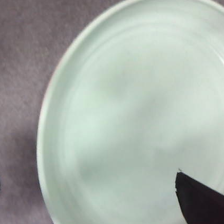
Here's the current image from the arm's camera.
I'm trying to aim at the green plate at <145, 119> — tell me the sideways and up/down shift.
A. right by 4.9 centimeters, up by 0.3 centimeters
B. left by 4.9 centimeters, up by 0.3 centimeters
A
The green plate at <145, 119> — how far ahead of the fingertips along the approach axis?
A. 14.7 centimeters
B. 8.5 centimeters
B
